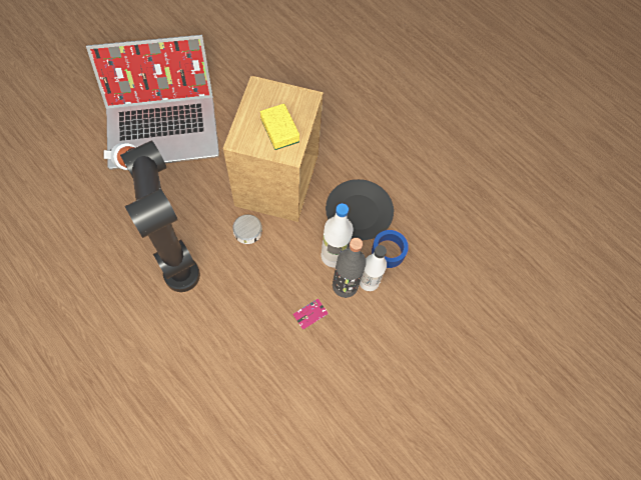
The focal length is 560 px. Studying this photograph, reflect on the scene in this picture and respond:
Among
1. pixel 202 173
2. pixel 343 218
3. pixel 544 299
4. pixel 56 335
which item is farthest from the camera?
pixel 202 173

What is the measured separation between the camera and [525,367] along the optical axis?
1.552 meters

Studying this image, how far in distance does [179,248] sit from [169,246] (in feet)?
0.248

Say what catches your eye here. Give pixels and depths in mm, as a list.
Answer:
- can [247, 229]: 1643 mm
- card [310, 314]: 1583 mm
- plate [363, 207]: 1726 mm
- bottle [336, 235]: 1462 mm

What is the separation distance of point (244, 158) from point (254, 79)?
9.46 inches

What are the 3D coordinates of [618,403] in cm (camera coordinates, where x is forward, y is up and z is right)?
(152.4, -44.4, 80.7)

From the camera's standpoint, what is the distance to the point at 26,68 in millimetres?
1884

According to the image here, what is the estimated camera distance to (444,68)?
196.9 centimetres

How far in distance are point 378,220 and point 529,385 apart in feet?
2.061

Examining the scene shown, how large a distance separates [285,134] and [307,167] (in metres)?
0.367

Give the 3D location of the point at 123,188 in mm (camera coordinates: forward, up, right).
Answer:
(1718, 158, -601)

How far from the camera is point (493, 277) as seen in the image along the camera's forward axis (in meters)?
1.656

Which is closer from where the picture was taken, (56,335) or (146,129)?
(56,335)

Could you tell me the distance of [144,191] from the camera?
3.953ft

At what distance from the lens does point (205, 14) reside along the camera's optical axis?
2.018 metres

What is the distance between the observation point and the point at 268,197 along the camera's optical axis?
1602 mm

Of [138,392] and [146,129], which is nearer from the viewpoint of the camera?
[138,392]

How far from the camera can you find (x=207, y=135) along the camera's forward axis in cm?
179.6
